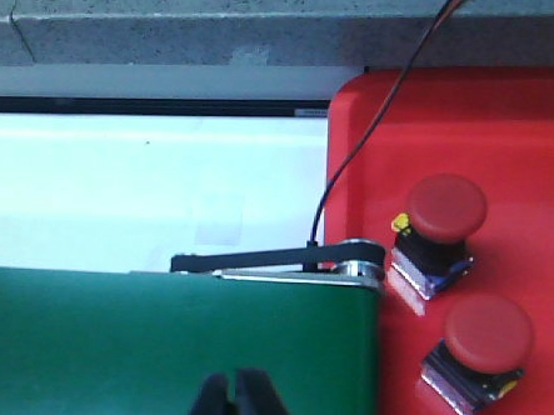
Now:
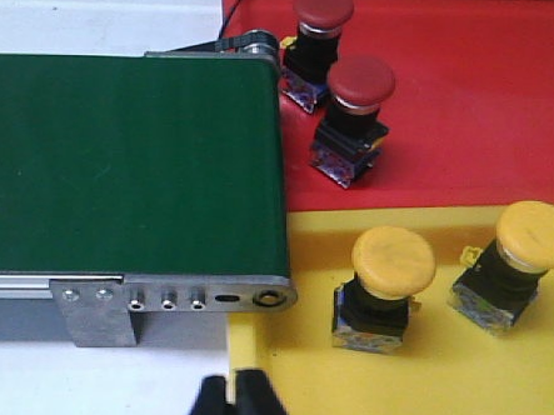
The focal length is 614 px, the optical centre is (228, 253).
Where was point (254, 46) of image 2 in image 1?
[354, 264]
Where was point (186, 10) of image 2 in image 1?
[290, 143]
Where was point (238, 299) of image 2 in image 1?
out of view
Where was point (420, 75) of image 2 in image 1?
out of view
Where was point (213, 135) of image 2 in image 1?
[293, 403]
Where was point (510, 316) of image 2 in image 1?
out of view
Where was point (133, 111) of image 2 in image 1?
[204, 360]
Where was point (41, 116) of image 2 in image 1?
[104, 362]
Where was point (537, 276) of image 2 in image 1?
out of view
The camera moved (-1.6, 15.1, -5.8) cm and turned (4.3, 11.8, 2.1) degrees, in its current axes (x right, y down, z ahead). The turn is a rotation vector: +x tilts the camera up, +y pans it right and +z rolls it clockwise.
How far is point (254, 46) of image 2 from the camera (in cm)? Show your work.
Same point in image 1: (354, 264)
Lens distortion: small
Without the rotation = (354, 264) rotated by (-4.3, -11.8, -2.1) degrees = (227, 307)
Disparity in y = 307 - 46 = 261 px
Pixels from centre = 307 - 253 = 54 px
Depth = (focal length × move down - pixels from centre × move ahead) / disparity = (614 × 15.1 - 54 × (-5.8)) / 261 = (9271.4 - (-313.2)) / 261 = 9584.6 / 261 = 36.7 cm
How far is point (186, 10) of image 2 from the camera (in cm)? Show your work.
Same point in image 1: (290, 143)
Lens distortion: small
Without the rotation = (290, 143) rotated by (-4.3, -11.8, -2.1) degrees = (160, 190)
Disparity in y = 190 - 10 = 180 px
Pixels from centre = 190 - 253 = -63 px
Depth = (focal length × move down - pixels from centre × move ahead) / disparity = (614 × 15.1 - (-63) × (-5.8)) / 180 = (9271.4 - 365.4) / 180 = 8906 / 180 = 49.5 cm
